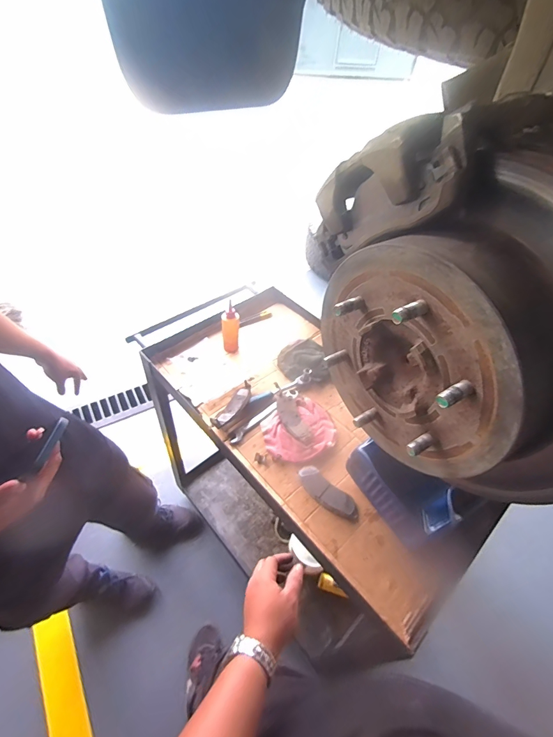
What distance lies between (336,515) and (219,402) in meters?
0.36

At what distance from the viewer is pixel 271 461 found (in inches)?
30.09

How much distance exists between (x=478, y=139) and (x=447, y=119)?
2.7 cm

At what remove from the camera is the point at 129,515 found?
1007 millimetres

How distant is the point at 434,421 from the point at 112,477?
77.5 cm

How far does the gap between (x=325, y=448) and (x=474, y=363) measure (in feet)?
1.74

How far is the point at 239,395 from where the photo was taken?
0.84 m

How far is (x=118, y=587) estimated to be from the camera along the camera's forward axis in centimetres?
119.0

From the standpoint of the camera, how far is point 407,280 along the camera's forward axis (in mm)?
281

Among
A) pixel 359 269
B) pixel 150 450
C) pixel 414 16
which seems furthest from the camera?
pixel 150 450

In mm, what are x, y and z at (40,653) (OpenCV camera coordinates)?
(-755, 911, 1141)

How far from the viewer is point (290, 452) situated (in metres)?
0.76

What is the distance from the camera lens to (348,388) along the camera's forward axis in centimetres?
40.8

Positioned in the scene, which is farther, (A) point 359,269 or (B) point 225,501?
(B) point 225,501

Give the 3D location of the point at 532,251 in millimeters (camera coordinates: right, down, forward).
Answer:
(177, -81, 247)

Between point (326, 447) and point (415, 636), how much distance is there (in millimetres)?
341

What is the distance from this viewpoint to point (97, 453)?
2.586 ft

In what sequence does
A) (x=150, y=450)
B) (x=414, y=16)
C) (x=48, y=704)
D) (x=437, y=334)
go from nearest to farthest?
(x=437, y=334) → (x=414, y=16) → (x=48, y=704) → (x=150, y=450)

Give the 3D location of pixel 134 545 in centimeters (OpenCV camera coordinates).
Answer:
(-53.2, 66.1, 133.5)

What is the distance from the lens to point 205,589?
1.29m

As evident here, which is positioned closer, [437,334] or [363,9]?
[437,334]

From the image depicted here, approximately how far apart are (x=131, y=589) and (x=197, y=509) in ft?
1.08

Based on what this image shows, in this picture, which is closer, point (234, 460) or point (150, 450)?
point (234, 460)
